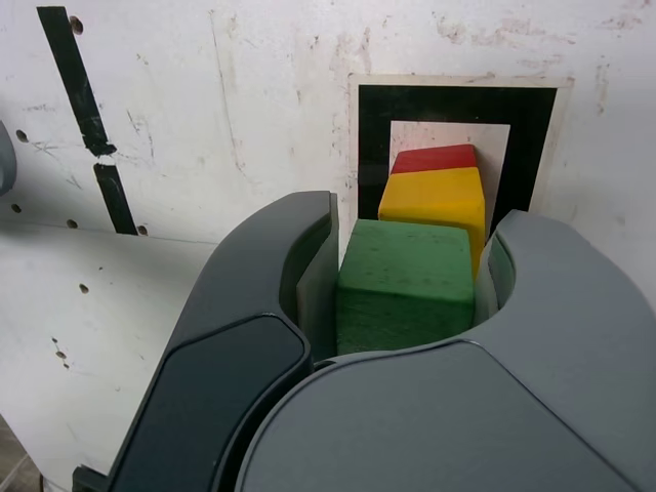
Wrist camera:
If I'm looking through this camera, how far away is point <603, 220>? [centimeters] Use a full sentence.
The distance between the camera and point <603, 220> comes out to 21.7 centimetres.
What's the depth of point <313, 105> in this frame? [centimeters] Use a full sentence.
From where the picture was taken, point <313, 105> is about 22.4 centimetres away.
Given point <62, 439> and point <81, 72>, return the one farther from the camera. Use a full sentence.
Between point <62, 439> and point <81, 72>, the greater distance from the camera belongs to point <62, 439>.
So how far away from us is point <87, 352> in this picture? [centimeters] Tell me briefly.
Point <87, 352> appears at a camera distance of 41.3 centimetres.
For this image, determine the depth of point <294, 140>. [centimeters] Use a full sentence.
In this image, the depth of point <294, 140> is roughly 23.7 centimetres.
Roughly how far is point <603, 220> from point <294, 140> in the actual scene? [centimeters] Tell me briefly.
Straight-line distance, point <603, 220> to point <294, 140>: 17.8 centimetres.
